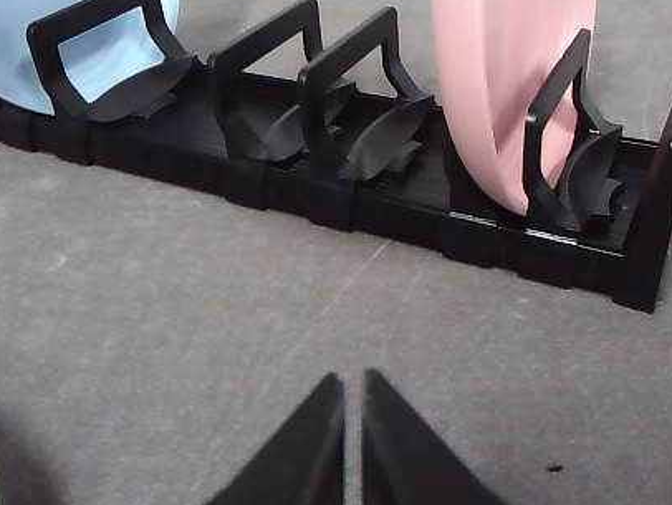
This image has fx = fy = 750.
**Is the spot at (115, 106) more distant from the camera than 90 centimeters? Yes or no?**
no

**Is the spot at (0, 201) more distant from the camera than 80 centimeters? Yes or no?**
no

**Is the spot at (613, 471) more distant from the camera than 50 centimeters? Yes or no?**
no

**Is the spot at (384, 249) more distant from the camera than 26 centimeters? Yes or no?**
yes

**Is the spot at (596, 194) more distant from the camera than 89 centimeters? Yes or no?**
no

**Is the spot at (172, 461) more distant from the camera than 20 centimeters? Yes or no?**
yes

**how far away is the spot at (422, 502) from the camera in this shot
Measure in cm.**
8.4 centimeters

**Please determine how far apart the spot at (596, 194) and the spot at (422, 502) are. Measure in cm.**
30.3 centimeters

